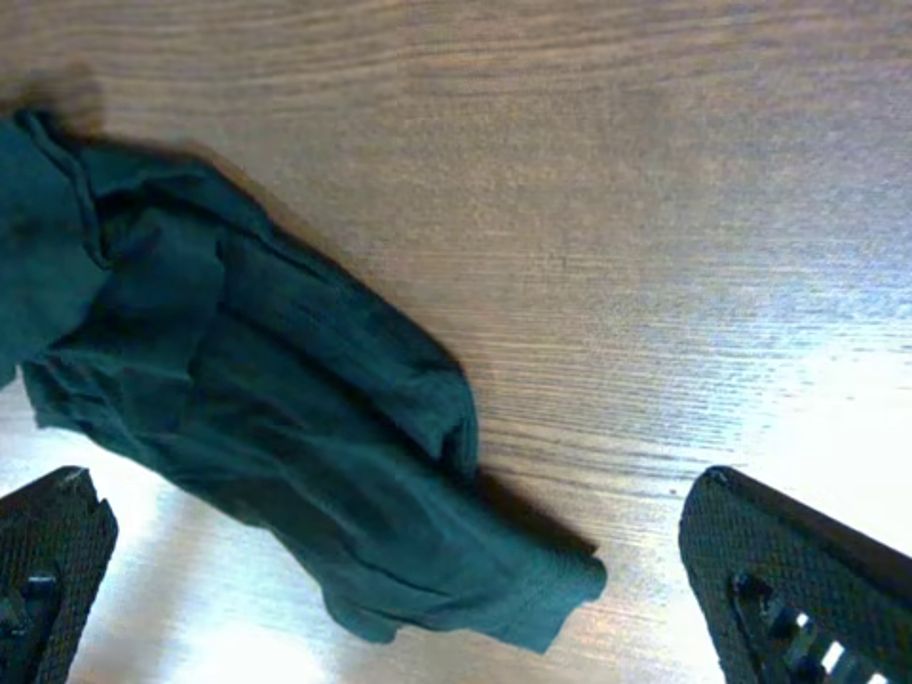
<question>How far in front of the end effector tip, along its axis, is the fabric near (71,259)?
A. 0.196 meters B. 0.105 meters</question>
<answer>A</answer>
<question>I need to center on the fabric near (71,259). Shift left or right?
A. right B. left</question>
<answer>B</answer>
